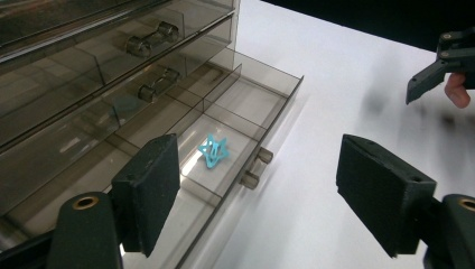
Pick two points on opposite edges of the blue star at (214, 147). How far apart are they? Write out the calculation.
Actual size ≈ 2.3 cm
Edge pixels: (204, 156), (225, 139)
Size in the image = sqrt((225 - 204)^2 + (156 - 139)^2) = 27 px
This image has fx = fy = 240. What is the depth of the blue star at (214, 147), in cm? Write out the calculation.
Depth = focal length * actual size / size in the image = 240 * 2.3 / 27 = 20.4 cm
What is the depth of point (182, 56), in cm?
18.7
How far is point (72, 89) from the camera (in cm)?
11.9
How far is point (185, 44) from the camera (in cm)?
18.4
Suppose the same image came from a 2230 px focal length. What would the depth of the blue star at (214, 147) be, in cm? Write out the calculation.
Depth = focal length * actual size / size in the image = 2230 * 2.3 / 27 = 190.0 cm
